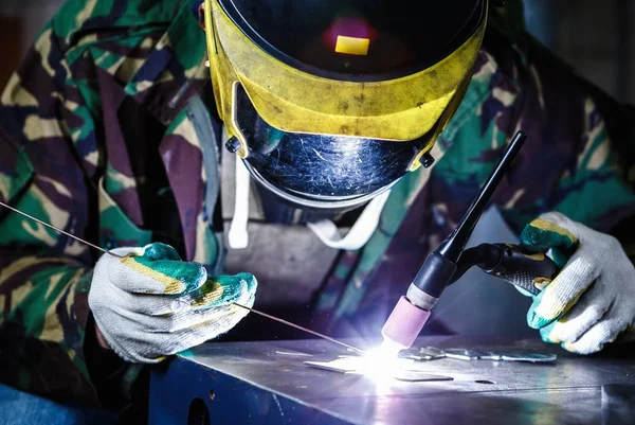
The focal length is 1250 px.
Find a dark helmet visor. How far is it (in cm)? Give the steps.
Pixel: (320, 161)
Edge pixels: (248, 146), (400, 176)
Apparent size = √((400 − 248)² + (176 − 146)²) = 155 px
True size ≈ 12.7 cm
Distance from the camera = focal length × true size / apparent size = 1250 × 12.7 / 155 = 102.4 cm
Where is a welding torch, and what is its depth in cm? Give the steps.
Pixel: (463, 261)
Edge pixels: (384, 346), (526, 138)
Apparent size = √((526 − 384)² + (346 − 138)²) = 252 px
True size ≈ 19.8 cm
Distance from the camera = focal length × true size / apparent size = 1250 × 19.8 / 252 = 98.2 cm
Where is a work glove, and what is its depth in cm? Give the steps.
Pixel: (162, 301)
Edge pixels: (88, 301), (251, 303)
Apparent size = √((251 − 88)² + (303 − 301)²) = 163 px
True size ≈ 13.4 cm
Distance from the camera = focal length × true size / apparent size = 1250 × 13.4 / 163 = 102.8 cm
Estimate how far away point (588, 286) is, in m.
1.13
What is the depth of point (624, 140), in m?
1.42
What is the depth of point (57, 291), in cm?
116.8
